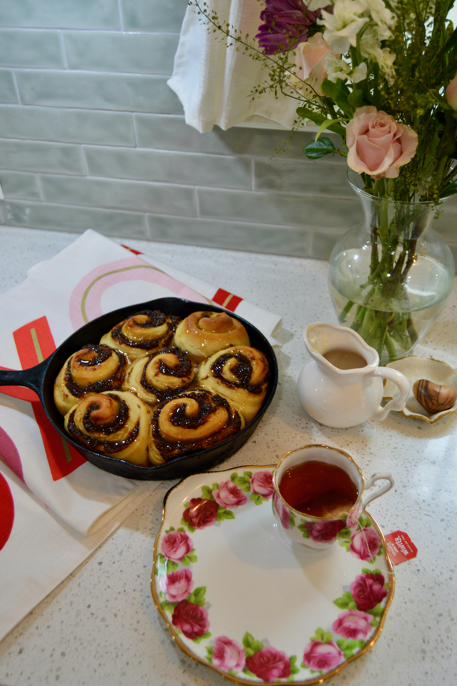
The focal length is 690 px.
What is the depth value of the white ceramic pitcher (inches)? A rough figure will do.
26
For my depth test, please say which of the small ceramic dish and point [190, 207] is the farther object.
point [190, 207]
Where along the depth axis is the swirled bun @ [191, 425], counting from the camera (inches)? A rough figure will do.
25
between the teacup with rose pattern and the glass flower vase which is further from camera
glass flower vase
Is point [44, 341] at a shallower depth than point [248, 267]? True or false?
True.
Compute the depth of point [157, 155] in camera coordinates. I need it in inches. A rough figure will do.
36
